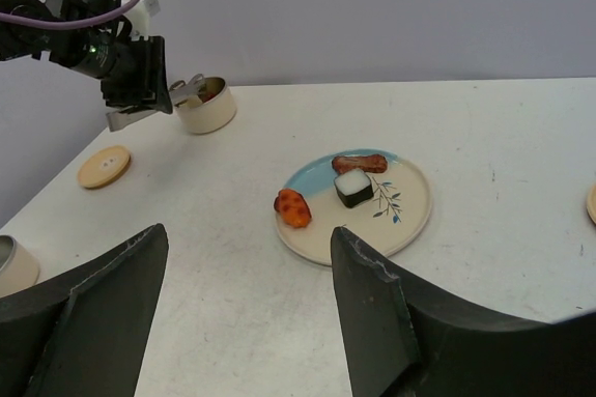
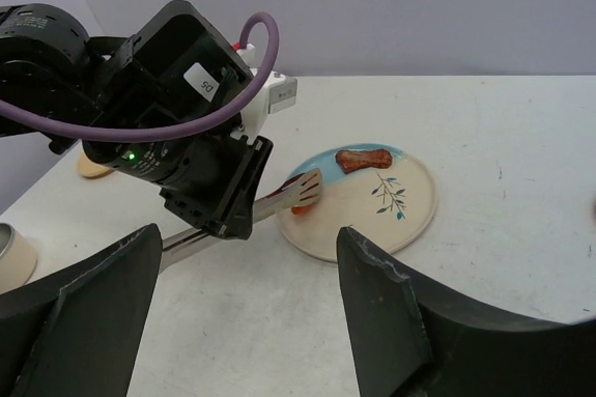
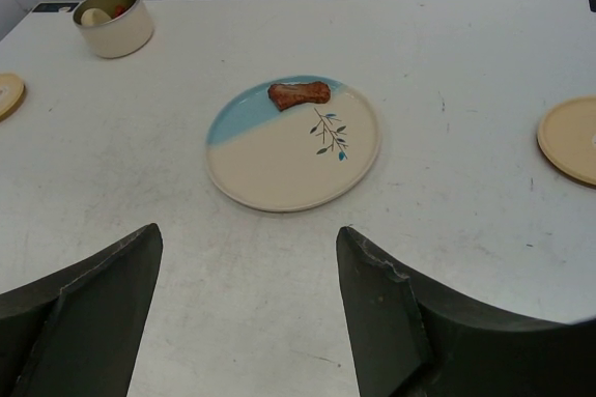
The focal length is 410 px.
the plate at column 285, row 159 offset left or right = right 2.9 cm
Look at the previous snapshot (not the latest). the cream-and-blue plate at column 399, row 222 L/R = right
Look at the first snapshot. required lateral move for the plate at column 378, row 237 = right
